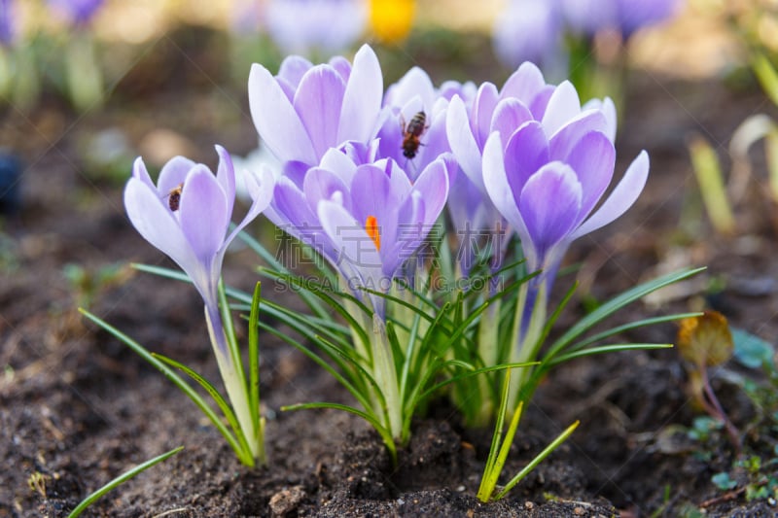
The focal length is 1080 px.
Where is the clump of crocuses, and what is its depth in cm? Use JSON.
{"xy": [405, 235], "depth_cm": 29.1}
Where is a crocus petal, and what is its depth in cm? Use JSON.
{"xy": [501, 184], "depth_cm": 29.1}
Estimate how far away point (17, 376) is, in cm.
39.6
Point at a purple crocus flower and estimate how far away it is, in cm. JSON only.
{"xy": [543, 160], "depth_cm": 29.8}
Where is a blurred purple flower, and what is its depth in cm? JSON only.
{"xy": [193, 216], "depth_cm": 29.4}
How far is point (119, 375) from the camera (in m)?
0.41
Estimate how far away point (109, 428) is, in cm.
38.2
